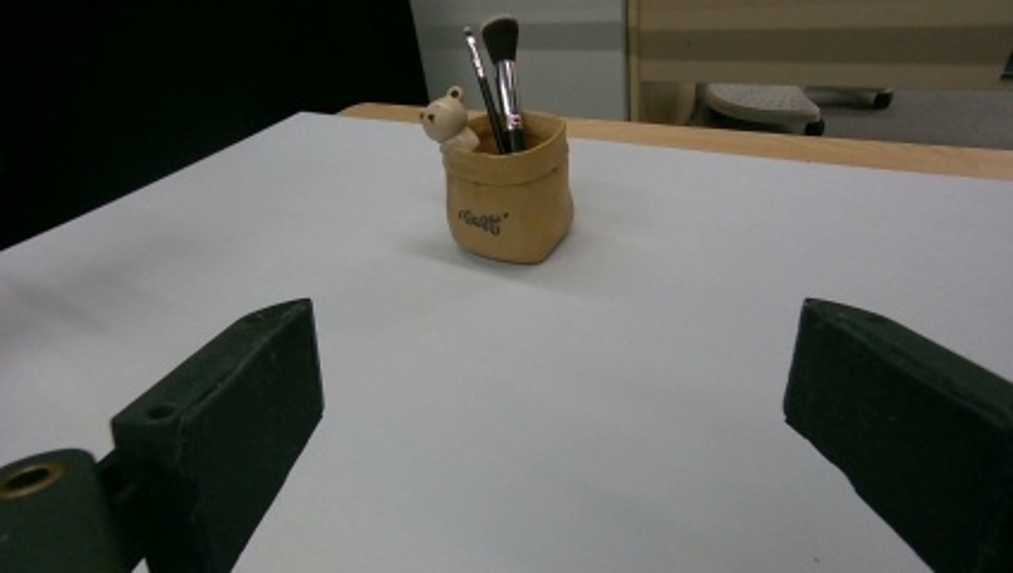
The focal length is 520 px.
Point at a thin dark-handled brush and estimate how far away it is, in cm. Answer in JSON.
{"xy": [500, 27], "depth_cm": 33.0}
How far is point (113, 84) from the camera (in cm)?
104.7
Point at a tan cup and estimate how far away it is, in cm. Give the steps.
Location: (507, 189)
Edges: (449, 191), (568, 185)
Apparent size = √((568 − 449)² + (191 − 185)²) = 119 px
Real size ≈ 7.4 cm
Depth = focal length × real size ÷ apparent size = 520 × 7.4 ÷ 119 = 32.3 cm
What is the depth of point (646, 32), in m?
1.411
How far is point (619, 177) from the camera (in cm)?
41.2
